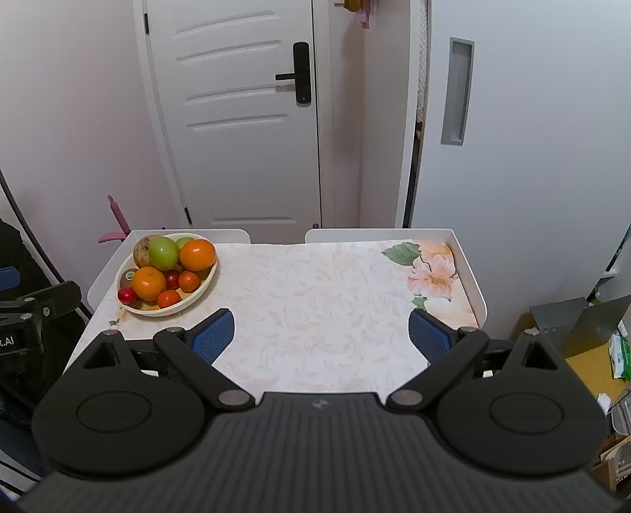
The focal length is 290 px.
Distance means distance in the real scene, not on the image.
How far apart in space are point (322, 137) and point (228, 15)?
0.709m

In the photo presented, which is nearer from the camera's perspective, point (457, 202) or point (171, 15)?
point (457, 202)

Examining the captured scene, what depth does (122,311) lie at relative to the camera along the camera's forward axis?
41.1 centimetres

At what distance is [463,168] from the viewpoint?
503mm

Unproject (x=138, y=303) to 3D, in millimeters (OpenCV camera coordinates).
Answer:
(-301, 99, 415)

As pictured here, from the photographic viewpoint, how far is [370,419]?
5.0cm

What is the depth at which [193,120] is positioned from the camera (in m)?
1.206

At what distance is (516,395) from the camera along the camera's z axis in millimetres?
49

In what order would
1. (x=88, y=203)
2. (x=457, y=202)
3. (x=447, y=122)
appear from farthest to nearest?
1. (x=88, y=203)
2. (x=457, y=202)
3. (x=447, y=122)

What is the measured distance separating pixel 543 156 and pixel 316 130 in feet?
3.158

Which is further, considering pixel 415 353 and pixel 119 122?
pixel 119 122

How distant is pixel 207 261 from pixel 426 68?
1.551 ft

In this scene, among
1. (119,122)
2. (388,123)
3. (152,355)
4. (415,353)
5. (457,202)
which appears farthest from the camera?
(119,122)

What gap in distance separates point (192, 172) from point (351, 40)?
3.235 feet

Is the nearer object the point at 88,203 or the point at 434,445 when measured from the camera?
the point at 434,445

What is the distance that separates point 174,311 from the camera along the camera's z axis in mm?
398

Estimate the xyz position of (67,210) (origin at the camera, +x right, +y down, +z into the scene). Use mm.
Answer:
(-853, -115, 718)

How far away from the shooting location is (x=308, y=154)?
1312 mm

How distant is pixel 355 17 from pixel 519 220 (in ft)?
3.154

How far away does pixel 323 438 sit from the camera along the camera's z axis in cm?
4.5

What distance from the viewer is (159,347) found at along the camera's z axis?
0.248 ft

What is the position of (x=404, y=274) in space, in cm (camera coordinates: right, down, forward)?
(14.1, 5.0, 47.4)

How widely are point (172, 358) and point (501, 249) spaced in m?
0.740
